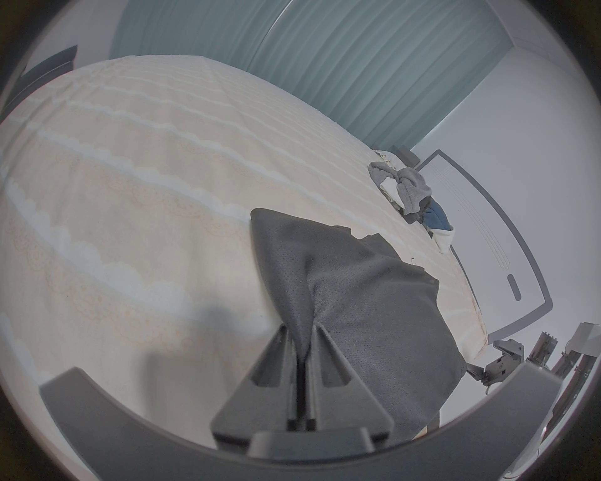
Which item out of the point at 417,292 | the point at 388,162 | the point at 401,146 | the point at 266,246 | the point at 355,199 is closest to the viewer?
the point at 266,246

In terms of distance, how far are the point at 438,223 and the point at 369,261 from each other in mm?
627

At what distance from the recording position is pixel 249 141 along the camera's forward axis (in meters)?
0.189

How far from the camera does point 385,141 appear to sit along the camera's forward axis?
4.478ft

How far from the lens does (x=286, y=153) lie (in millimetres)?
224

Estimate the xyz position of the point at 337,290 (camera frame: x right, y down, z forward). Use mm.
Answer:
(30, 39, 121)

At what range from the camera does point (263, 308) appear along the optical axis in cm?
9.3

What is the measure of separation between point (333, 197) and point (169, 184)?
0.195 m

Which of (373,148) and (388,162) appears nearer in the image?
(388,162)

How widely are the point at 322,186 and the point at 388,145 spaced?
5.705ft

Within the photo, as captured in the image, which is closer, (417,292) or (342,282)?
(342,282)

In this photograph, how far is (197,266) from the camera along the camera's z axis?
0.278ft

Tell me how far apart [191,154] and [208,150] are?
20 millimetres

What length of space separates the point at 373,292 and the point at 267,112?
0.406m

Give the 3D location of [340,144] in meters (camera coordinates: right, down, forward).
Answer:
(0.142, -0.334, 0.502)

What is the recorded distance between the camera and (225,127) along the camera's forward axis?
179 millimetres

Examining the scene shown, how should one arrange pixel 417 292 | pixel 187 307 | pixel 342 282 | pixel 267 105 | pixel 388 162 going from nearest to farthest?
pixel 187 307
pixel 342 282
pixel 417 292
pixel 267 105
pixel 388 162

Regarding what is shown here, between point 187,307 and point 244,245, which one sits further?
point 244,245

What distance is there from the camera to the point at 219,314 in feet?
0.254

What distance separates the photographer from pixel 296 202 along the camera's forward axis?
169mm

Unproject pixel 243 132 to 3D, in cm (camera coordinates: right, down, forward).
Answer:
(-7.8, -15.1, 19.4)

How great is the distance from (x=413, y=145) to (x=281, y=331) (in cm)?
206.4

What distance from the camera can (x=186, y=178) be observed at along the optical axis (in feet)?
0.361
